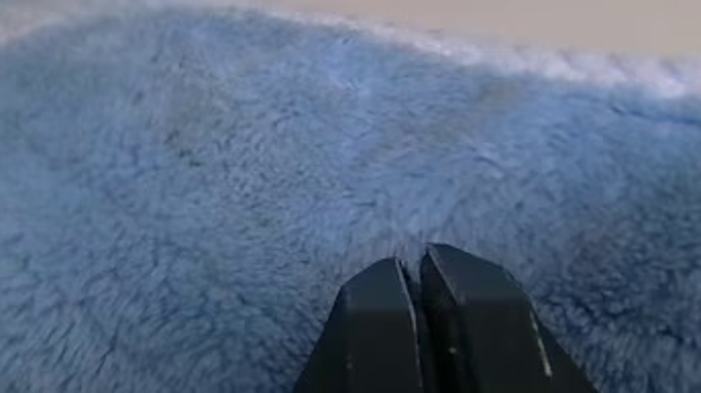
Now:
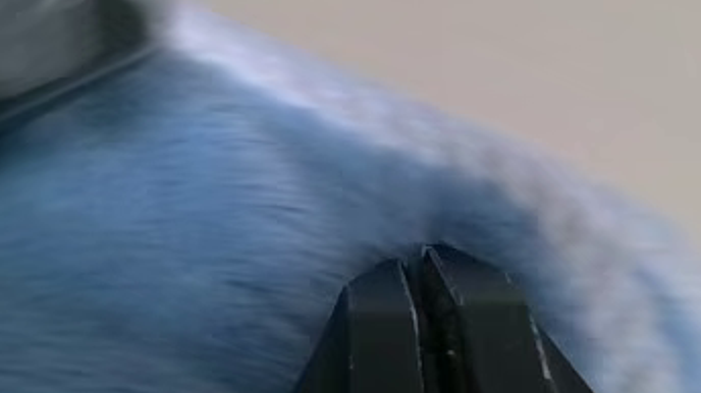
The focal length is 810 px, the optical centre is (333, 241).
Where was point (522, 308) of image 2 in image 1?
on the gripper
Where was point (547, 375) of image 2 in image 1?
on the gripper
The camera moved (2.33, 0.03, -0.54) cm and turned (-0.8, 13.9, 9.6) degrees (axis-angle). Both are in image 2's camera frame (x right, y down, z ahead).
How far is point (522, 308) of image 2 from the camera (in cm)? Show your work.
Match in image 1: it moves with the camera, so can't triangulate
Depth ≈ 7.7 cm
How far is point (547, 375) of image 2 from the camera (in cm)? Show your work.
Match in image 1: it moves with the camera, so can't triangulate
Depth ≈ 6.9 cm
